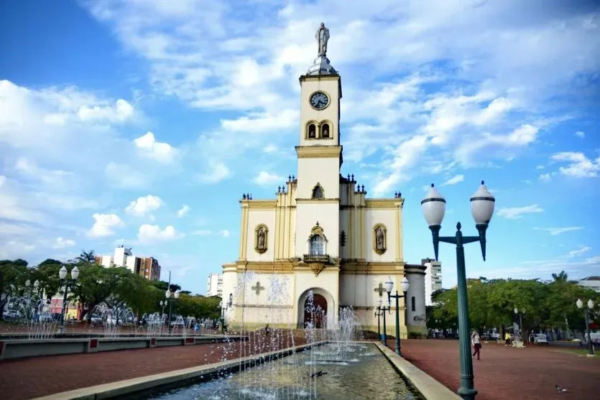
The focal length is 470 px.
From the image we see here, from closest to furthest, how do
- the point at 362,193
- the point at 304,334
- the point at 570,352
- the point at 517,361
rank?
the point at 517,361 → the point at 570,352 → the point at 304,334 → the point at 362,193

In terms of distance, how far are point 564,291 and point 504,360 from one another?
93.0ft

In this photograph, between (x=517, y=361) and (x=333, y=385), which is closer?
(x=333, y=385)

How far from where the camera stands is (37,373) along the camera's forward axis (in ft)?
35.0

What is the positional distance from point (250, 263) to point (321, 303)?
7.81m

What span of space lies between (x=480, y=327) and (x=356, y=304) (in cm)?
1904

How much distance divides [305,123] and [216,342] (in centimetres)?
2424

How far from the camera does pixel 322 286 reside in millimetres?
40969

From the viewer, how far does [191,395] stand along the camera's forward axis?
27.1ft

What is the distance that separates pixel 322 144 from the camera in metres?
44.1

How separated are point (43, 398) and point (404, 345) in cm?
2802

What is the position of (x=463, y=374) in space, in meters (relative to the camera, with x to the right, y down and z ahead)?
(2.33, 2.49, 6.77)

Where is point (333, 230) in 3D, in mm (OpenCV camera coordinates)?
(2926, 2735, 41969)

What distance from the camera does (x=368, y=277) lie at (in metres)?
43.2

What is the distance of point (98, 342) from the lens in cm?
1722

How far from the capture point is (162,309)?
65688 mm

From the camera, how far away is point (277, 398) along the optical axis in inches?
335

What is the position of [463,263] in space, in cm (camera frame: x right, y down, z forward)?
(251, 97, 728)

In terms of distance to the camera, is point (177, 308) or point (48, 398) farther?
point (177, 308)

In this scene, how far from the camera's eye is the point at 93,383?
9.23 metres

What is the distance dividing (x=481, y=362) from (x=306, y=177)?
26.8m

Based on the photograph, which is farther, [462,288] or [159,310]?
[159,310]

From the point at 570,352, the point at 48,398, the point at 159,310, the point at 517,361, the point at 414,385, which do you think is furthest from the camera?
the point at 159,310
